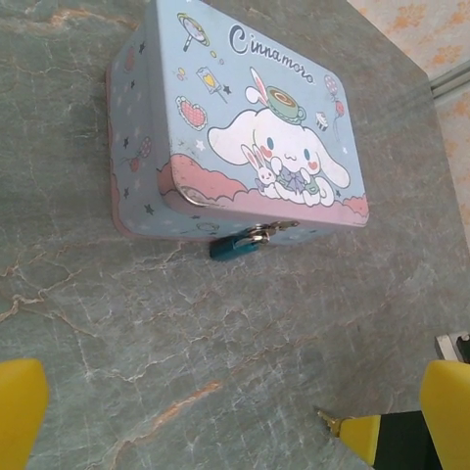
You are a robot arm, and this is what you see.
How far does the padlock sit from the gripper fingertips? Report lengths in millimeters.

169 mm.

